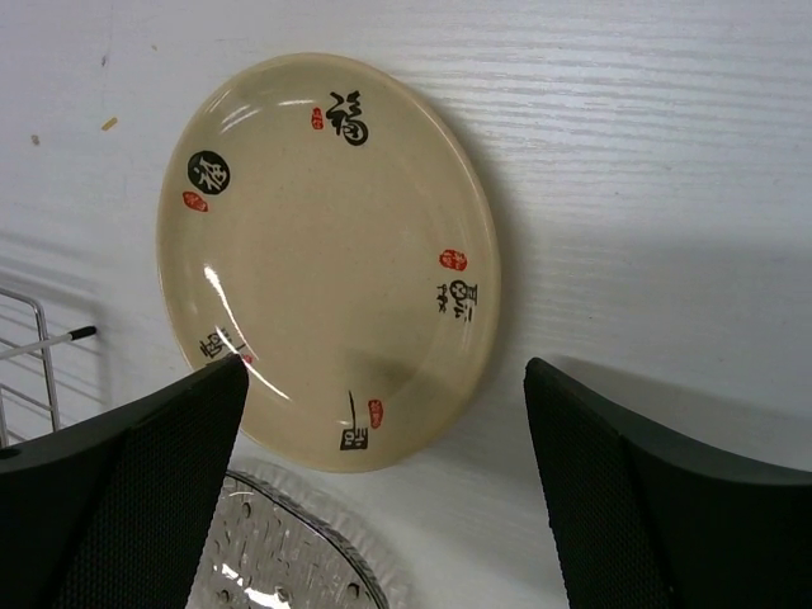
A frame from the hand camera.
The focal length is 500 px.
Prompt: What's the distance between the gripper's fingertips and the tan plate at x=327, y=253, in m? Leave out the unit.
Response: 0.065

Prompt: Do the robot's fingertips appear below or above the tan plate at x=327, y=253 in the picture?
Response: below

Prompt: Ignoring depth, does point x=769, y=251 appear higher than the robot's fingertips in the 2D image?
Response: yes

